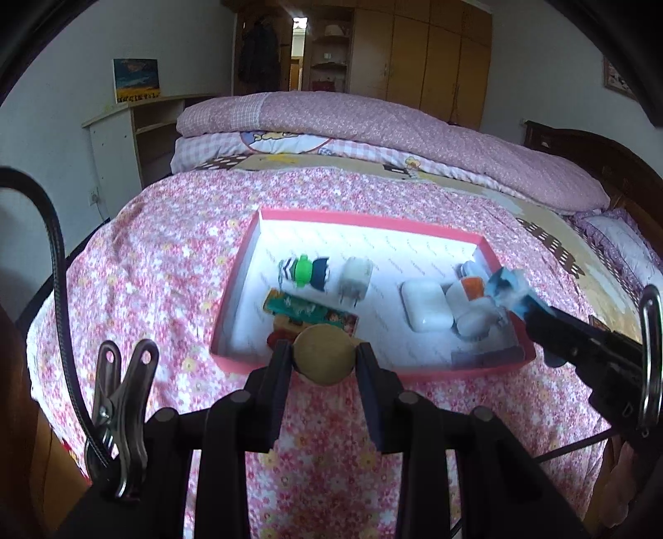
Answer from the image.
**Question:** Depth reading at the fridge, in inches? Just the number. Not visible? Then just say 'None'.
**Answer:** None

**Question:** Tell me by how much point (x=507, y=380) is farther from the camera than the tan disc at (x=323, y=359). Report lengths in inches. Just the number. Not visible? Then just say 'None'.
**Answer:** 2.8

